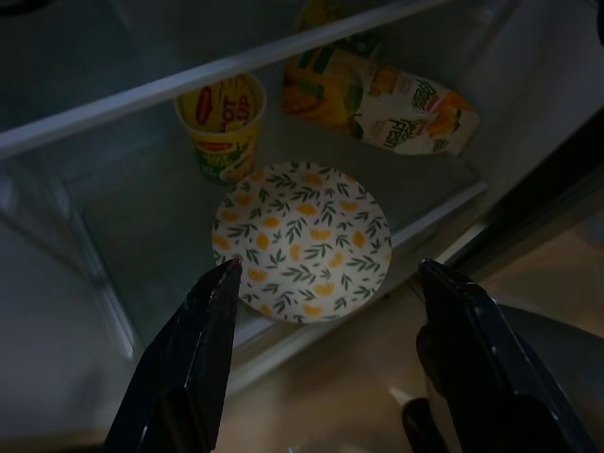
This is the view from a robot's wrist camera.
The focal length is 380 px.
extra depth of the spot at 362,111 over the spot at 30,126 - 170 millimeters
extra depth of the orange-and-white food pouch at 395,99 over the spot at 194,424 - 233 millimeters
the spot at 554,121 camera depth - 268 millimeters
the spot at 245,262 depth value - 285 millimeters
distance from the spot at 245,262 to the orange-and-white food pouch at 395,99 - 176 millimeters
